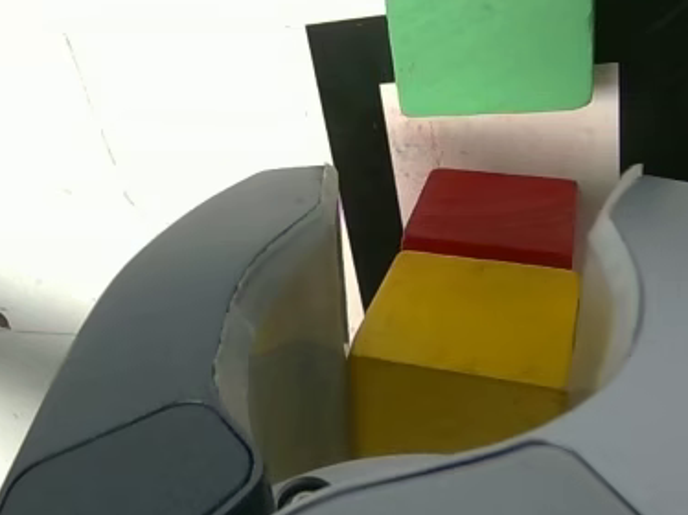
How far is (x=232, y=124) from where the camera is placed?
8.53 inches

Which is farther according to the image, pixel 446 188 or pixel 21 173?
pixel 21 173

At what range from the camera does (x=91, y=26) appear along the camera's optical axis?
21.4 cm

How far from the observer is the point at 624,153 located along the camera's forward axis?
7.33 inches

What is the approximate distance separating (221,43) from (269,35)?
15 mm

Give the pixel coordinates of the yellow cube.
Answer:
(468, 348)

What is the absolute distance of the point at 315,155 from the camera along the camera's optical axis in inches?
8.43

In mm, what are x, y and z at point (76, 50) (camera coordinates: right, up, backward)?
(-84, 65, -220)

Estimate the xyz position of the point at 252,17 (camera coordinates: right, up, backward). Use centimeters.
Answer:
(-2.5, 6.7, -19.7)

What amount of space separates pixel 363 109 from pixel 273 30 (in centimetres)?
3.3

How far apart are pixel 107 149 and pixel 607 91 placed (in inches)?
6.13

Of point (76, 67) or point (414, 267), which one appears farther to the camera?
point (76, 67)

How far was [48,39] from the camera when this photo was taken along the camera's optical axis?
0.221 metres

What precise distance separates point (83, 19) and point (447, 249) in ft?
0.432

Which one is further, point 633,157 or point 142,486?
point 633,157

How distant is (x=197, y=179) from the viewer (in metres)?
0.232

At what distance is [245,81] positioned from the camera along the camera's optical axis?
20.8 cm

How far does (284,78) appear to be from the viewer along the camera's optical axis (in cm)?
20.4
